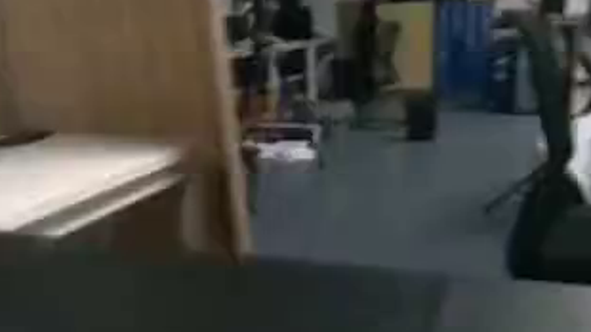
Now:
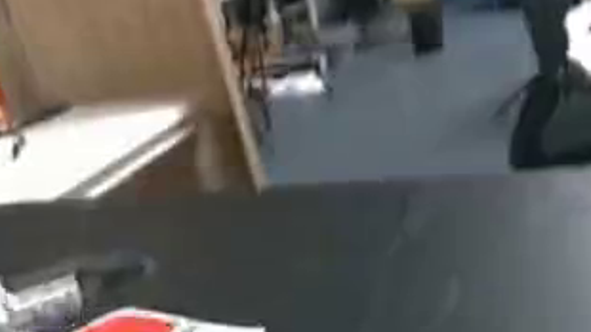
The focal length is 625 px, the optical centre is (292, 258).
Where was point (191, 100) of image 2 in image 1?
[183, 147]
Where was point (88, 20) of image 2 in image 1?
[89, 47]
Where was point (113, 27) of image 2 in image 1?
[114, 59]
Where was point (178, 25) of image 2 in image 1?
[183, 68]
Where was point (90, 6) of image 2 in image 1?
[93, 34]
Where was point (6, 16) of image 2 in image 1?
[2, 30]
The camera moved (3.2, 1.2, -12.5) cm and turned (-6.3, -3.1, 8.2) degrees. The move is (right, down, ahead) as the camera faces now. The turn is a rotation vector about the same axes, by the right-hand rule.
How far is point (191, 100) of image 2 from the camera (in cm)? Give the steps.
Same point in image 1: (183, 147)
Lens distortion: small
Corrected for the turn = (183, 147) rotated by (6.3, 3.1, -8.2) degrees = (195, 91)
Parallax in y = 91 − 100 = -9 px, too small to triangulate
Depth ≈ 149.3 cm
